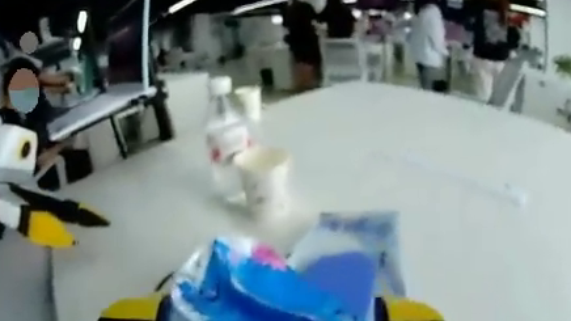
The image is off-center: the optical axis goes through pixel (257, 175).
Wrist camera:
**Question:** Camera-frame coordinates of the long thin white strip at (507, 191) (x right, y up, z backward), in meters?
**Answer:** 0.389, -0.024, -0.328

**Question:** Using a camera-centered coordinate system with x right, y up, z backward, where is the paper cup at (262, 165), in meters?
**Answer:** -0.008, 0.014, -0.348

